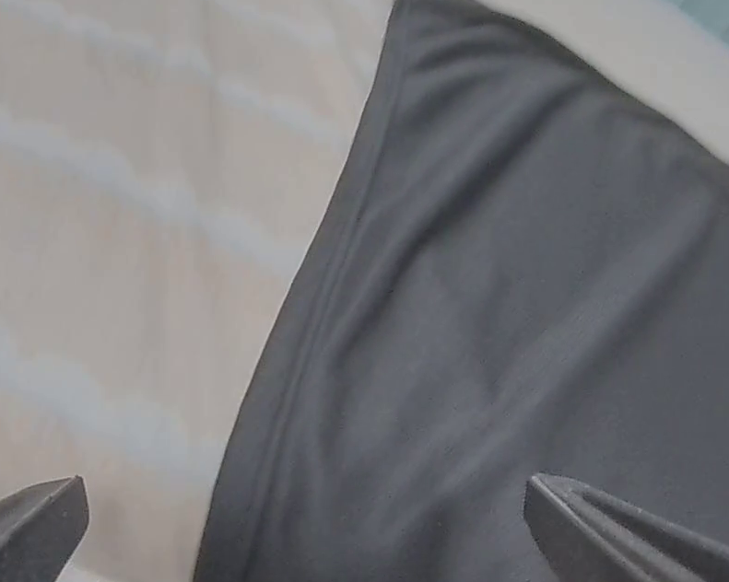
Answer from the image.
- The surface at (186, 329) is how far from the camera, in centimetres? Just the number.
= 14.3
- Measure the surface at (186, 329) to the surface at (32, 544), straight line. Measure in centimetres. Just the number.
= 8.2
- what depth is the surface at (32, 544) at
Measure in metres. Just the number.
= 0.069
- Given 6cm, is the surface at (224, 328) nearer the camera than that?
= nope
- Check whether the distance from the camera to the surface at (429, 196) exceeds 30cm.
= nope
